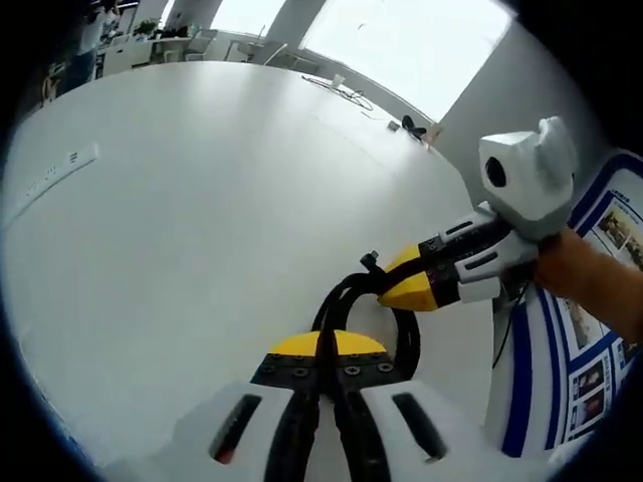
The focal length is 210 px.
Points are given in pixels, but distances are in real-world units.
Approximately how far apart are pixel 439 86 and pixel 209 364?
2198 millimetres

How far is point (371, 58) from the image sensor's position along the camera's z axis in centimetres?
150.1

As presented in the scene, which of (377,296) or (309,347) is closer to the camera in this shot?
(309,347)

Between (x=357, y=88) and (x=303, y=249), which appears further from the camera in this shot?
(x=357, y=88)

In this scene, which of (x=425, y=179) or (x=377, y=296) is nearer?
(x=377, y=296)

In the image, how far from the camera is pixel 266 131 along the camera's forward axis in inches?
11.77

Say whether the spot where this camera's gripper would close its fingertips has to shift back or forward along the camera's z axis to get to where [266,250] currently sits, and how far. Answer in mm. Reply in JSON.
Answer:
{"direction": "forward", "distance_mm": 45}

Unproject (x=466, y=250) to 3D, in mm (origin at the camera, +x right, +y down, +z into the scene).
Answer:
(119, 10, 153)

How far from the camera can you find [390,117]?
115.0cm

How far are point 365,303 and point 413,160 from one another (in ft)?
2.003

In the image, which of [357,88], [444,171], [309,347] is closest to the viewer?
[309,347]

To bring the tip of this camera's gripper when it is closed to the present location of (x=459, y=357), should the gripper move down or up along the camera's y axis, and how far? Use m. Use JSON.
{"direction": "down", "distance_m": 0.094}

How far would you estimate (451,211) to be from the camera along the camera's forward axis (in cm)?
49.3

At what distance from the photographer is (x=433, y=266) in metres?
0.146

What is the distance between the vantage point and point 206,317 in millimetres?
113

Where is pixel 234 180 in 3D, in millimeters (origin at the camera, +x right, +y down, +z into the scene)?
(-97, -61, 200)

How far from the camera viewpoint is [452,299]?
13.0 centimetres

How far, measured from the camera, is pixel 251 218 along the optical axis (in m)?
0.181

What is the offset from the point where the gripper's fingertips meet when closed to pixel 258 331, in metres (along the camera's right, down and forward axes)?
(-0.043, 0.011, 0.001)

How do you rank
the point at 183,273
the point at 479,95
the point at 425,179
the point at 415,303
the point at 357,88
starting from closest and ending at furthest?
the point at 183,273 < the point at 415,303 < the point at 425,179 < the point at 479,95 < the point at 357,88

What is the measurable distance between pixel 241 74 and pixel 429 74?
1758 mm

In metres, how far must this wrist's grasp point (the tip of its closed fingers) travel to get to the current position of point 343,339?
0.028

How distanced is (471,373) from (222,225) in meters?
0.326

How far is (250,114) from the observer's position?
0.313m

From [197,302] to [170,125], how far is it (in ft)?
0.857

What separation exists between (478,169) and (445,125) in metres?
0.492

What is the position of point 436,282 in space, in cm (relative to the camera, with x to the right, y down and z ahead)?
(7.7, 3.1, 13.4)
